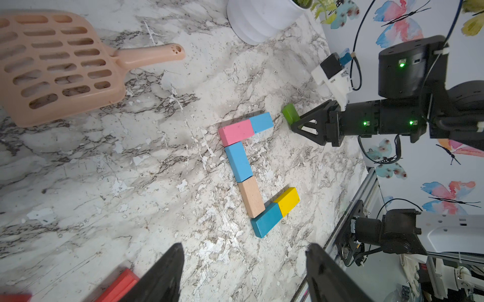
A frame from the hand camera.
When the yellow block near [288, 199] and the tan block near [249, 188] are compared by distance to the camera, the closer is the tan block.
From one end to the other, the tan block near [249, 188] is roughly 2 inches.
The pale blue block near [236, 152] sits 11 inches from the camera.
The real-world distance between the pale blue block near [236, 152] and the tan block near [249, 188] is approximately 2 inches.
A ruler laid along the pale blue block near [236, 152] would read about 2 inches.
